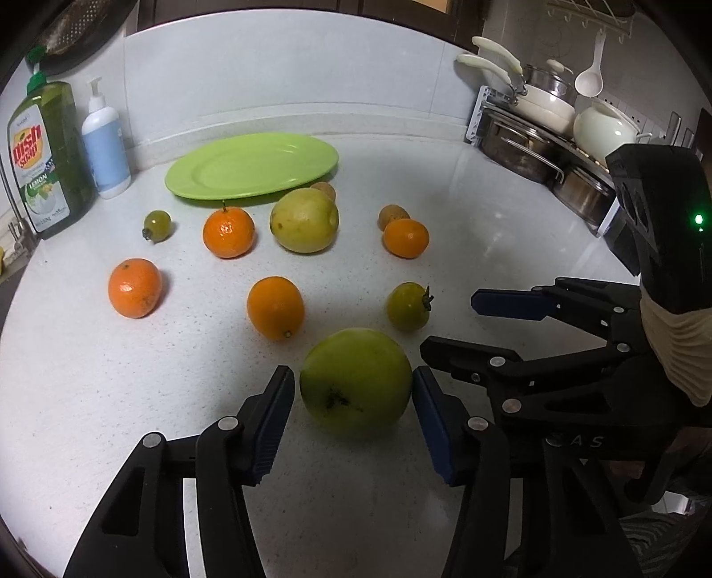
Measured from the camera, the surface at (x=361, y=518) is 0.099 m away.
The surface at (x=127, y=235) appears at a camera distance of 0.207 m.
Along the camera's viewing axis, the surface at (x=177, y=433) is 0.111 m out.
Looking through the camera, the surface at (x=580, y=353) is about 0.080 m away.
